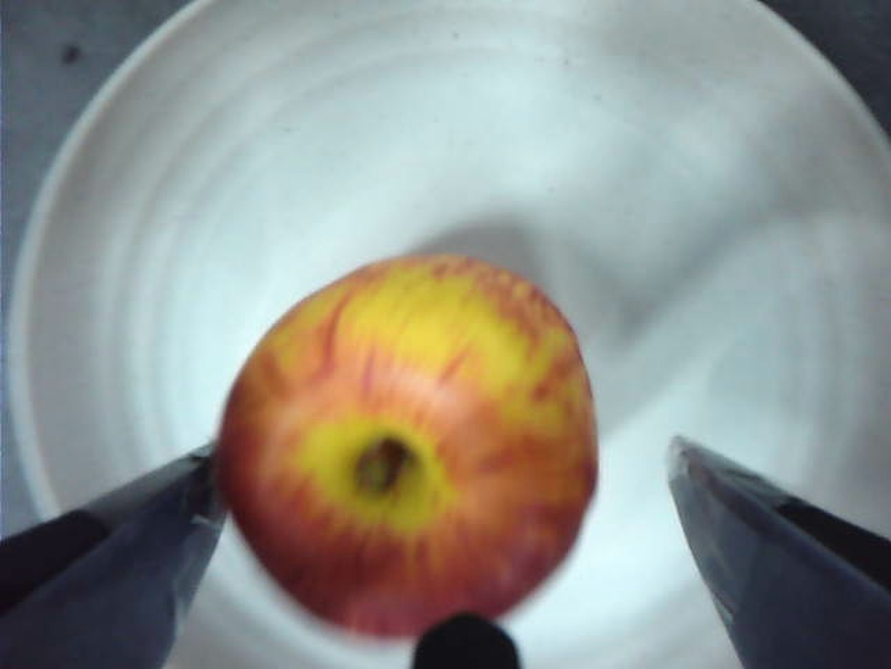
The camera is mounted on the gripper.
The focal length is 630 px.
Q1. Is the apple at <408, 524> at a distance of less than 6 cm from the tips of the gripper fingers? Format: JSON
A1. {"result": true}

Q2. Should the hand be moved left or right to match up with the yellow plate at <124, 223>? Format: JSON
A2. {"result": "left"}

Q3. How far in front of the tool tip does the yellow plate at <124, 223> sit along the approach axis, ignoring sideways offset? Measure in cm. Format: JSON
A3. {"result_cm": 2.5}

